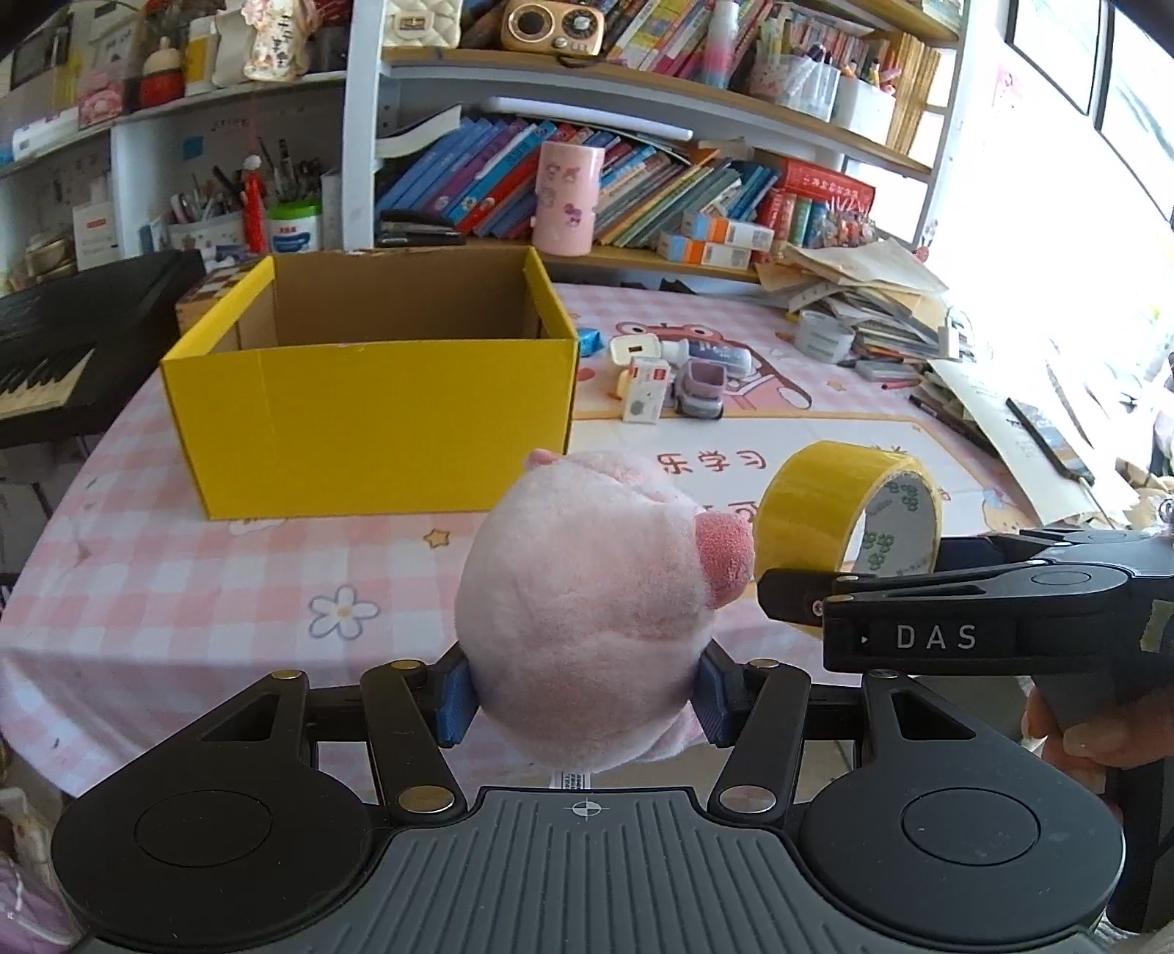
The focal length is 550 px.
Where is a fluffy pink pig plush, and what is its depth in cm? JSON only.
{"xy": [588, 610], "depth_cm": 10.6}
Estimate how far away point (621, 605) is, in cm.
10.6
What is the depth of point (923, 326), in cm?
66.7
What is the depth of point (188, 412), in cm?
24.3
